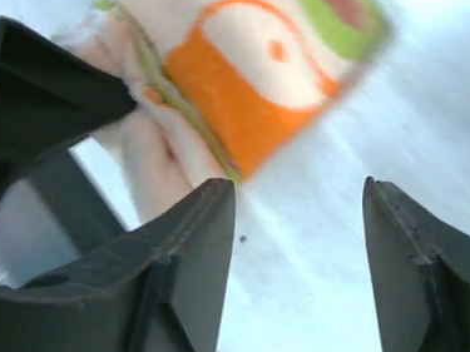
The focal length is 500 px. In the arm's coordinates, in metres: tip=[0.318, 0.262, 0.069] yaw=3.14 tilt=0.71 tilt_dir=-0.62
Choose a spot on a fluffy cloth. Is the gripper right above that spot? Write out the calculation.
Fluffy cloth: pixel (236, 25)
Going straight down, the gripper lands at: (381, 109)
Gap right in the picture ≈ -0.076 m
Gap up in the picture ≈ 0.021 m
Picture right, in the arm's axes = (cos(yaw), sin(yaw)) = (cos(3.14), sin(3.14)) = (-1.000, 0.002)
Picture up, in the arm's axes = (-sin(yaw), cos(yaw)) = (-0.002, -1.000)
Move = gap right × picture right + gap up × picture up = -0.076 × (-1.000, 0.002) + 0.021 × (-0.002, -1.000) = (0.076, -0.021) m
New position = tip + move = (0.318, 0.262) + (0.076, -0.021) = (0.394, 0.241) m
Distance to move = √(0.076² + (-0.021)²) = 0.079 m
Lined up (within 0.02 m)? 0.079 ≥ 0.02, so no
